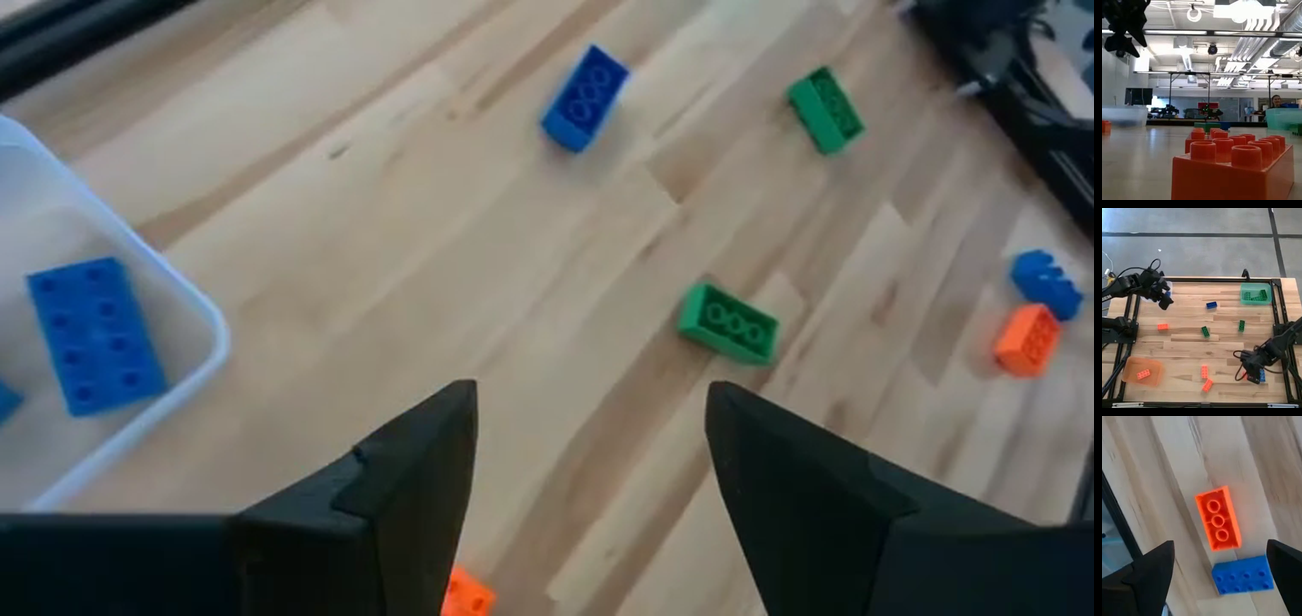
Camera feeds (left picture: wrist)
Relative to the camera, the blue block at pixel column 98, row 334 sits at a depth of 9 inches.
